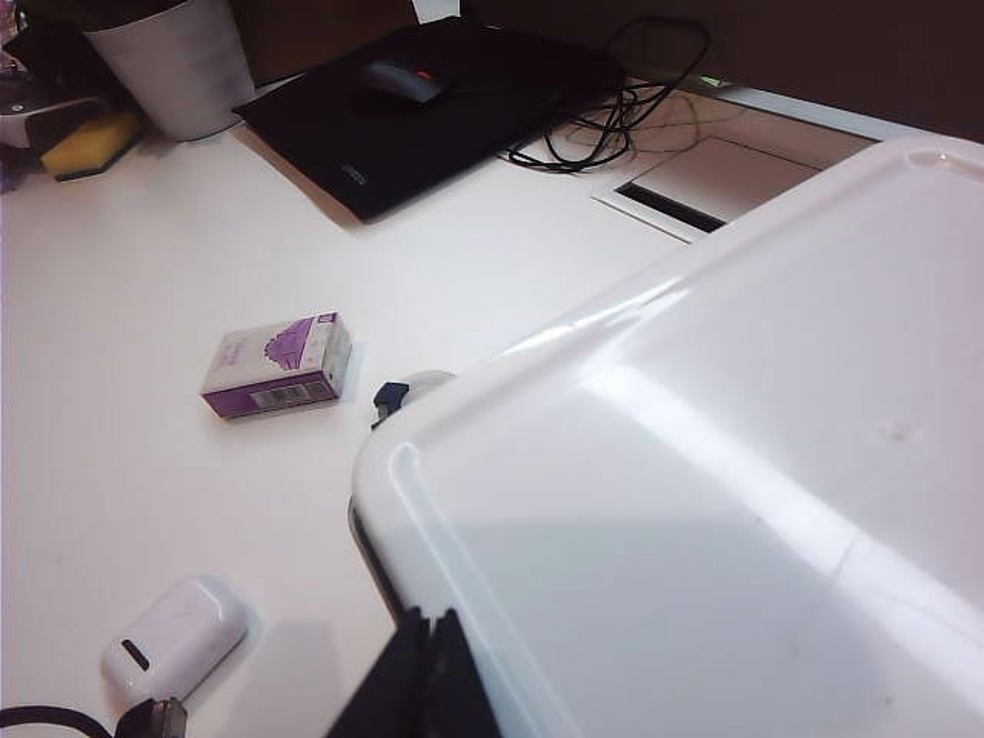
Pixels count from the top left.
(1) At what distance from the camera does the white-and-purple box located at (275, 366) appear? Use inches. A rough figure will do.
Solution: 16 in
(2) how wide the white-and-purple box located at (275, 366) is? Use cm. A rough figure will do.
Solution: 6 cm
